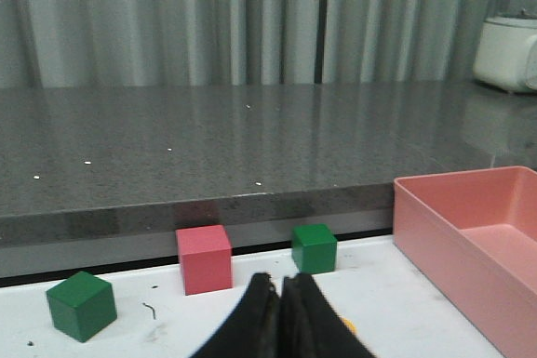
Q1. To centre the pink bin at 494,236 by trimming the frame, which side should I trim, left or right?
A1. Left.

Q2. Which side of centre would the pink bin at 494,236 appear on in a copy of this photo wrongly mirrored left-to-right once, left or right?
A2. Left.

